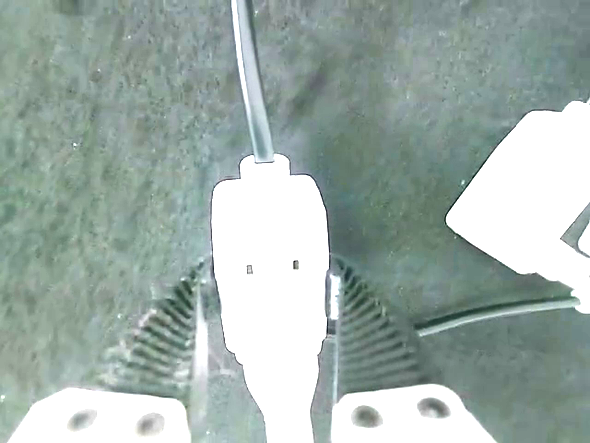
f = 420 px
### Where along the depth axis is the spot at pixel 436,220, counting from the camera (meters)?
0.158 m

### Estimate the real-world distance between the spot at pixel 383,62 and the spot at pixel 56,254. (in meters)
0.139 m

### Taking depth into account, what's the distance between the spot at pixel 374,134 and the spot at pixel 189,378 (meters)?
0.102 m

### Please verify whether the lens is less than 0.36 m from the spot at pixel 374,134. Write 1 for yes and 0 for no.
1

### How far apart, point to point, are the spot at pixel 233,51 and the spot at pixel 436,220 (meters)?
0.095 m

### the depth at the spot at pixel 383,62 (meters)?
0.141 m

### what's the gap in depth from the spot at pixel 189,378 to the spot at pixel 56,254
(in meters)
0.075 m

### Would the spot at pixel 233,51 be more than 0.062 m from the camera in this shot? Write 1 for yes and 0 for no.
1

